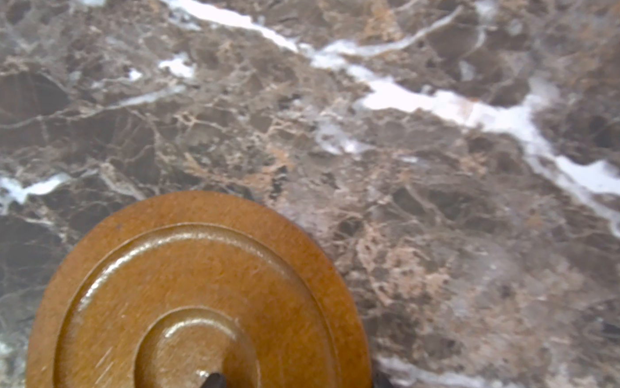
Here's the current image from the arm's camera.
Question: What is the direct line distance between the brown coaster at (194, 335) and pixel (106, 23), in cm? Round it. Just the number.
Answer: 11

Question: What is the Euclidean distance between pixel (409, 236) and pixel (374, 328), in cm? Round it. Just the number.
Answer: 3

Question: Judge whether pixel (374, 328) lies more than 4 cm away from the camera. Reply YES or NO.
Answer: YES

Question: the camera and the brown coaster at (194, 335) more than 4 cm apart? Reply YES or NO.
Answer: YES

